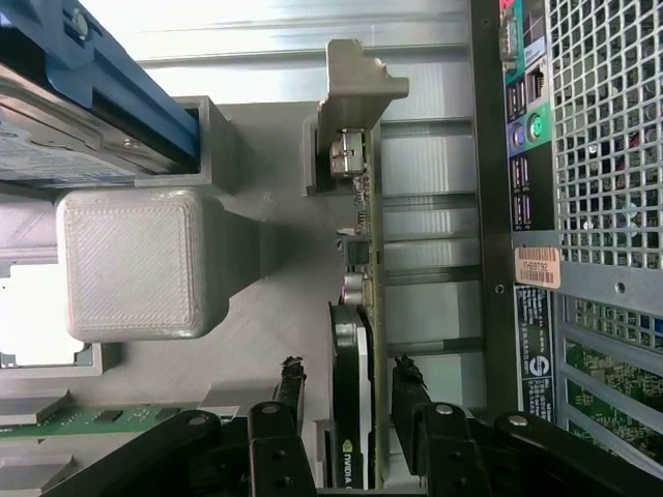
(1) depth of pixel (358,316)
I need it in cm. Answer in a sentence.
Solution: The distance from the camera to pixel (358,316) is 14.7cm.
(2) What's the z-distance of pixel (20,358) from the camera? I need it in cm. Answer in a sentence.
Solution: Looking through the camera, pixel (20,358) is about 19.8cm away.
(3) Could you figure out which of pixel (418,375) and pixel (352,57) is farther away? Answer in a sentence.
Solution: Of pixel (418,375) and pixel (352,57), the one with the larger depth is pixel (418,375).
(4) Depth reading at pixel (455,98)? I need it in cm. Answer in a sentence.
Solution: Measured from the camera, pixel (455,98) is 21.9cm away.
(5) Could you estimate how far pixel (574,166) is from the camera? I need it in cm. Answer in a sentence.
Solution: The camera is separated from pixel (574,166) by 15.3cm.
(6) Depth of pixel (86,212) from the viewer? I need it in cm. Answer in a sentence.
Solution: The camera depth at pixel (86,212) is 7.4cm.
